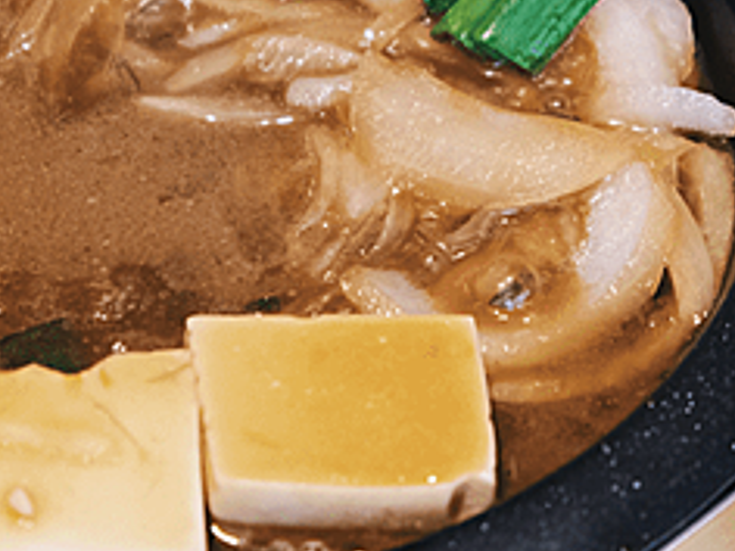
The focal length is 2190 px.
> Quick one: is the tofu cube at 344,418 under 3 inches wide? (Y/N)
Y
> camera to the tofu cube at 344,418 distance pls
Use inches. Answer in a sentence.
The depth is 11.8 inches.
